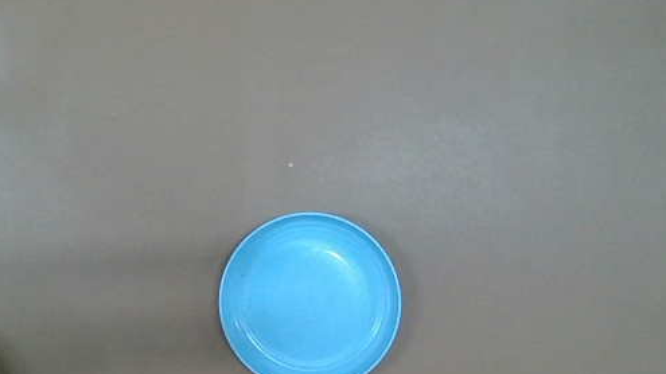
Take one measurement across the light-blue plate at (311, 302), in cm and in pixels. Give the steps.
True span ≈ 20.0 cm
Opposite edges: (218, 302), (401, 302)
Apparent span = 401 - 218 = 183 px
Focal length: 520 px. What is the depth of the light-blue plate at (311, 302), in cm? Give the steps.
Depth = focal length * true span / apparent span = 520 * 20.0 / 183 = 56.8 cm
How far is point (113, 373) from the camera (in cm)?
61.4
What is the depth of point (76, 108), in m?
0.595
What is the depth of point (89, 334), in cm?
61.2
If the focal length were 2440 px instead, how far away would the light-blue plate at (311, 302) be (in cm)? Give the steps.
Depth = focal length * true span / apparent span = 2440 * 20.0 / 183 = 266.7 cm
